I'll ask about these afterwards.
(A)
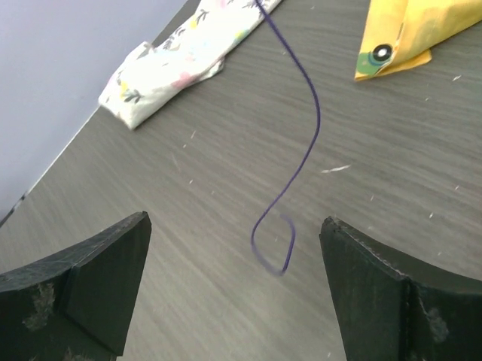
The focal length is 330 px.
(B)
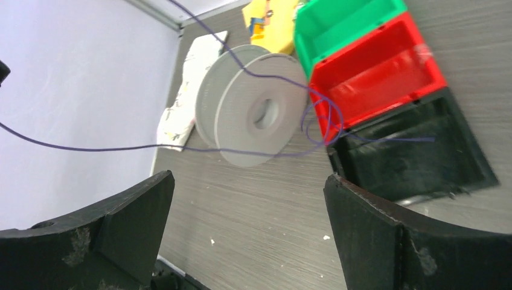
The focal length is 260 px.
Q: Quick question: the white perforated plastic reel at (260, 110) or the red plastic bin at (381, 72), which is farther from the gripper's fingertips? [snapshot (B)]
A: The red plastic bin
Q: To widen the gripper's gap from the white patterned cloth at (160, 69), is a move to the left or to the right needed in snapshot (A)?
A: Right
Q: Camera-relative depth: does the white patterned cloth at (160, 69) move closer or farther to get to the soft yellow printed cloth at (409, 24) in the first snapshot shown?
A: Closer
